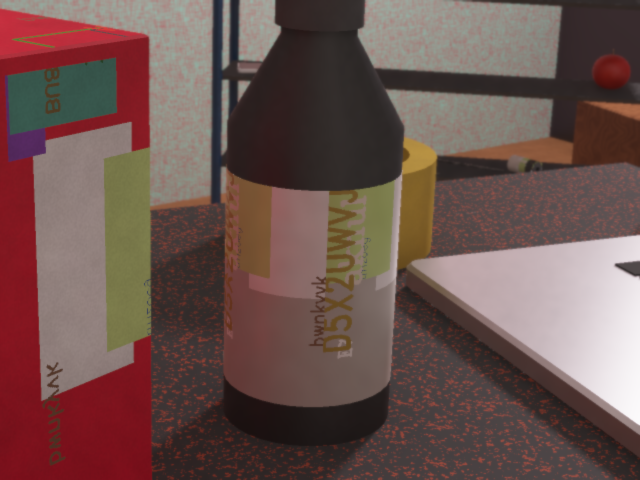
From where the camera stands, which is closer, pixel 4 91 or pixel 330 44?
pixel 4 91

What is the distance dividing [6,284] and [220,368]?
0.187m

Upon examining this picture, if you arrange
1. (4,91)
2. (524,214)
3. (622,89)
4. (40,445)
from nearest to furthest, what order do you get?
(4,91) → (40,445) → (524,214) → (622,89)

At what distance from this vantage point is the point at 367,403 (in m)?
0.449

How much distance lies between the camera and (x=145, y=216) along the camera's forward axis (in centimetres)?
36.1

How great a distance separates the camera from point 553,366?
0.489 m

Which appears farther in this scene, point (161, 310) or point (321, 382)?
point (161, 310)

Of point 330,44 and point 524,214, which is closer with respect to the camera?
point 330,44

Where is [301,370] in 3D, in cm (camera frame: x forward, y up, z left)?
(43.6, -4.4, 0.6)

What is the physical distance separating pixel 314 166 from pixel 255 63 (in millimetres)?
2193

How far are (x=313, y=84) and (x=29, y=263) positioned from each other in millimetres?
125

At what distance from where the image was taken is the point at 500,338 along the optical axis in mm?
521

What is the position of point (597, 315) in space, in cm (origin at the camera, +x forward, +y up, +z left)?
(54.1, -3.2, -11.7)

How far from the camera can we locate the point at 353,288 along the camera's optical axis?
0.430m

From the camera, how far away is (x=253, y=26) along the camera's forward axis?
3525 mm

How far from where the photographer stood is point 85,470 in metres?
0.365

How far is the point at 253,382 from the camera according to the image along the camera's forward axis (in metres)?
0.444

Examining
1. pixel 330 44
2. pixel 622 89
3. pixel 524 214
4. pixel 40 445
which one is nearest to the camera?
pixel 40 445

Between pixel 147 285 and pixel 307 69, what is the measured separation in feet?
0.312

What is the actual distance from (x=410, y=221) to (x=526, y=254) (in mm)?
58

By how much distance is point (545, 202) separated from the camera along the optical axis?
74.3cm

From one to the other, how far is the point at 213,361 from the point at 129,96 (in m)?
0.186

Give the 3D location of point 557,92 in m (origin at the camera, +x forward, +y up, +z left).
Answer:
(2.449, 0.282, -0.453)
